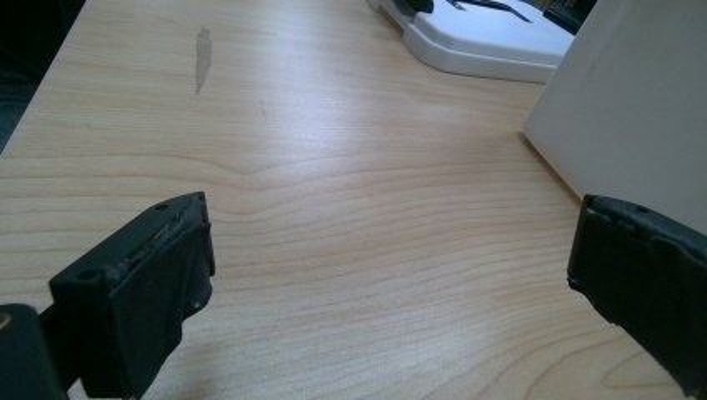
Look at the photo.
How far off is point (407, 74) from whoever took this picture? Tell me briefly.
I'd say 32.3 centimeters.
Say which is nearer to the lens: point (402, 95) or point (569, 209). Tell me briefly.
It's point (569, 209).
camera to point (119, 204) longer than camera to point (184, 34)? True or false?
False
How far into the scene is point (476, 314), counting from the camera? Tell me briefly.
The camera is 15.4 centimeters from point (476, 314).
